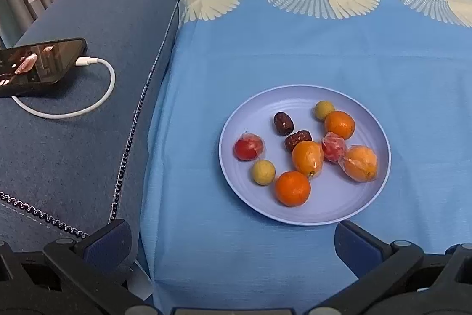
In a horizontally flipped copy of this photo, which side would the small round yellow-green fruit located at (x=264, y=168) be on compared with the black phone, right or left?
Left
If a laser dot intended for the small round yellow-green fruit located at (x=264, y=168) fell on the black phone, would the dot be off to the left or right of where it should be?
Left
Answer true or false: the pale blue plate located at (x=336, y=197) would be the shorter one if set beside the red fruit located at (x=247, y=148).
False
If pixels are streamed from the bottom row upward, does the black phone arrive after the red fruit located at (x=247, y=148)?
Yes
